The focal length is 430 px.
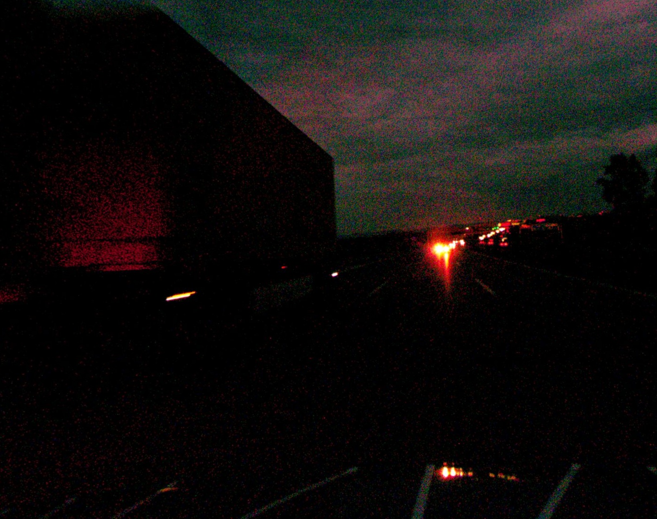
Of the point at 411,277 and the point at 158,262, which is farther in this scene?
the point at 411,277

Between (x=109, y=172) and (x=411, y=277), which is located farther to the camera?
(x=411, y=277)

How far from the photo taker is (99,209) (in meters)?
5.22

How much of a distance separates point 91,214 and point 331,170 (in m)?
7.30

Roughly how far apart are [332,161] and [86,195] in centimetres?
730

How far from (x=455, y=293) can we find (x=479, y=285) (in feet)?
8.88

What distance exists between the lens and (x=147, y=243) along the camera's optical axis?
5037 mm

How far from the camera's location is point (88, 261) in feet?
17.1

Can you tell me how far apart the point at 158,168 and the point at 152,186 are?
20 cm

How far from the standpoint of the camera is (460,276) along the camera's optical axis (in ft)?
65.7

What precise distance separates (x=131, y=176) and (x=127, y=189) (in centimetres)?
14

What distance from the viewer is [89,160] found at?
5.20 m

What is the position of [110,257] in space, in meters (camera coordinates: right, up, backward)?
(-2.16, 0.03, -5.10)

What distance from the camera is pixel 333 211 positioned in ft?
38.7

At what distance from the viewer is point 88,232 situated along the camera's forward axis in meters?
5.22

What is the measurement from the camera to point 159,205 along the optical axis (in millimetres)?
4945

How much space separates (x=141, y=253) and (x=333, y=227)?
281 inches

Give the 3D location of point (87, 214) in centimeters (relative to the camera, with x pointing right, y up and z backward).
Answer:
(-243, 47, -521)

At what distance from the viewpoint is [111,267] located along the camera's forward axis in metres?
5.12

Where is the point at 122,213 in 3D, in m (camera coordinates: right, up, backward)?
(-2.08, 0.49, -5.13)
